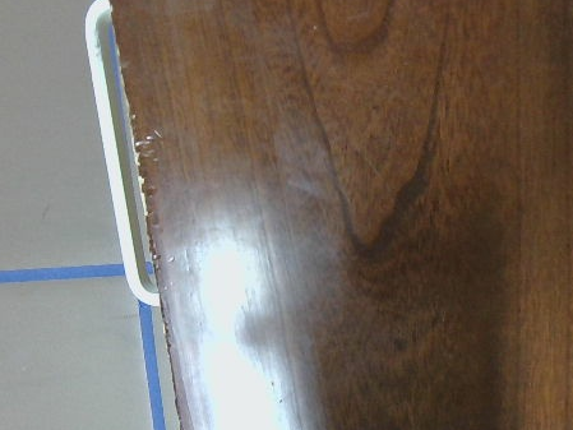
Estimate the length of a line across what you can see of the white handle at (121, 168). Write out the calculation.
True size ~ 16.0 cm
Endpoints: (94, 3), (144, 301)
Size in the image = sqrt((144 - 94)**2 + (301 - 3)**2) = 302 px
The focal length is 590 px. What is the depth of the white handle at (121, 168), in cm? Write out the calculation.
Depth = focal length * true size / size in the image = 590 * 16.0 / 302 = 31.3 cm
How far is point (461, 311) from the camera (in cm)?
27.8
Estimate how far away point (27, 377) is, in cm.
50.5
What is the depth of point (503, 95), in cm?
26.2
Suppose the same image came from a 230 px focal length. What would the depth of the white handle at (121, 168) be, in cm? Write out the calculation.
Depth = focal length * true size / size in the image = 230 * 16.0 / 302 = 12.2 cm
